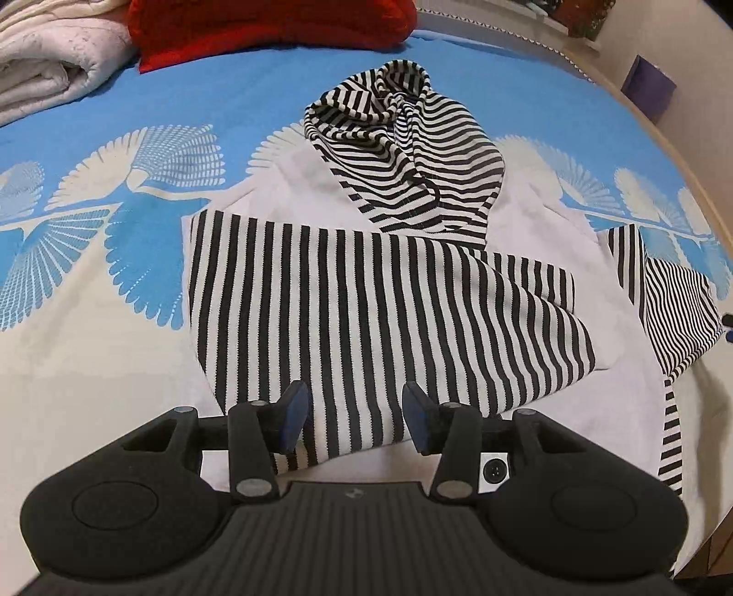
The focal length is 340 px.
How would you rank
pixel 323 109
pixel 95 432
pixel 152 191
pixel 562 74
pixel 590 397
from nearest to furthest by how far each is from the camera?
pixel 95 432, pixel 590 397, pixel 152 191, pixel 323 109, pixel 562 74

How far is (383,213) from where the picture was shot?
316 mm

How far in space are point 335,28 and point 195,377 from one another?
67.3 centimetres

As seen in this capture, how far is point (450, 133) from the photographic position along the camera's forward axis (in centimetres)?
37.9

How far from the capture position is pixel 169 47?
0.457 metres

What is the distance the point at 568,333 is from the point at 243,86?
0.597 m

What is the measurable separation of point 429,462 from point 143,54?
0.843m

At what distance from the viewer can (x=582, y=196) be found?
402 millimetres

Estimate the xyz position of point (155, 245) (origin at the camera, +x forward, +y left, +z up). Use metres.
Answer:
(0.295, 0.206, 0.062)

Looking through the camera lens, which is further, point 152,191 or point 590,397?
point 152,191

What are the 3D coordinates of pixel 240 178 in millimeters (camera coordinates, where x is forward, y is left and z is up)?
(365, 141, 152)

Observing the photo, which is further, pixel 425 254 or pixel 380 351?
pixel 425 254

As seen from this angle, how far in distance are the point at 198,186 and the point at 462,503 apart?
1.299 feet

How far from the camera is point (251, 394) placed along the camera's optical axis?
22.5 centimetres

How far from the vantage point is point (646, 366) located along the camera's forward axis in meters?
0.281

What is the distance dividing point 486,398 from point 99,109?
0.714 m

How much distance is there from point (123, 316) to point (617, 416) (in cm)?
47.9

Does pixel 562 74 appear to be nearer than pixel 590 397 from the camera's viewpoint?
No

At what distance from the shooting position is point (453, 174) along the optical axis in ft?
1.174

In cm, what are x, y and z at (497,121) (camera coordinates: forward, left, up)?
(46.4, -22.7, 30.3)

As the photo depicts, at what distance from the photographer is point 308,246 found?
0.930 feet

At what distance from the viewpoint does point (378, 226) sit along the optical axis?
0.310 meters

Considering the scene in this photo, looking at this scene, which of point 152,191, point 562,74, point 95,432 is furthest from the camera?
point 562,74
